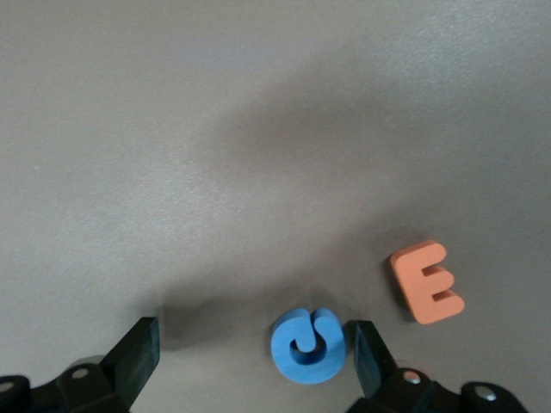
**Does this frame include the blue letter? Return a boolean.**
true

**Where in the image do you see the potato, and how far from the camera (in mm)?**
can't see any potato

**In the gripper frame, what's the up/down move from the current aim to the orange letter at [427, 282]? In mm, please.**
up by 35 mm

